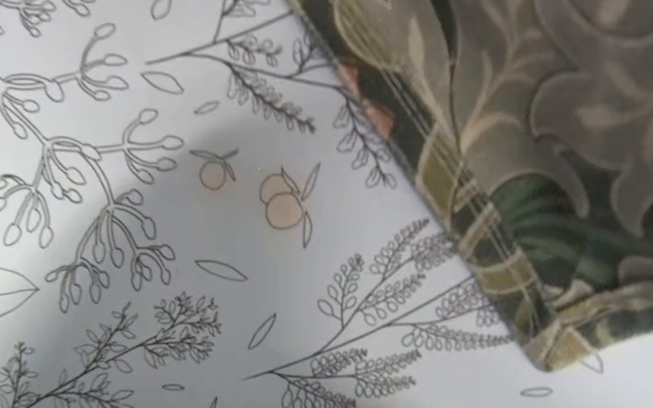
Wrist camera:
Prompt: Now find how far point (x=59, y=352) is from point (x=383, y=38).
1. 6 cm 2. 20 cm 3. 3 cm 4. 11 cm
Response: 4.

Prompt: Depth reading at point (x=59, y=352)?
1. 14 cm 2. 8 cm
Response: 1.

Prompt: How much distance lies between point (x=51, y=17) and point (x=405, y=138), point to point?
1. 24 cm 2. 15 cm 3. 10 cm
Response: 3.

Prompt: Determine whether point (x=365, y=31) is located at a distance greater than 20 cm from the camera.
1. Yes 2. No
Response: 2.

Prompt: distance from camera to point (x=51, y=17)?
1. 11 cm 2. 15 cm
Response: 2.

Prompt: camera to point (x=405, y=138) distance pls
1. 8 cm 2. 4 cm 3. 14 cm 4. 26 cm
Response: 3.

